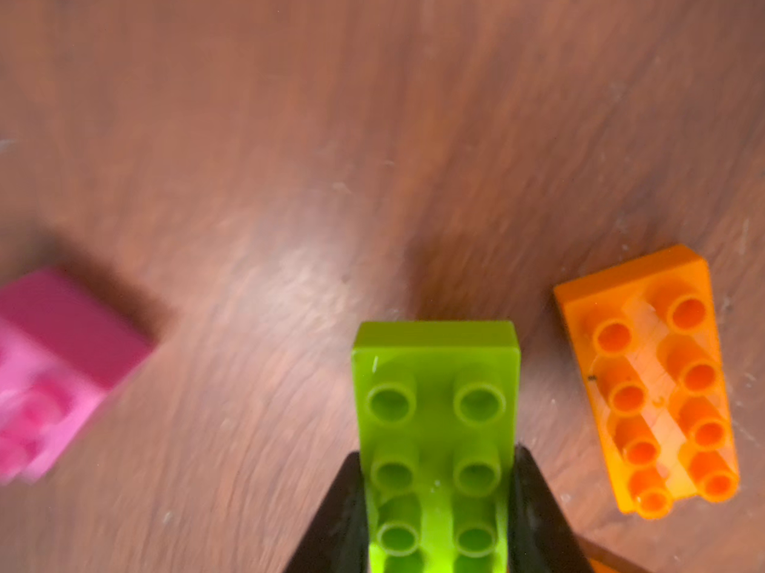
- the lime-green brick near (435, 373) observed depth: 7.7 cm
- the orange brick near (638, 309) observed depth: 9.2 cm
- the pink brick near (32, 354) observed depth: 8.6 cm
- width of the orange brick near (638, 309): 3.0 cm
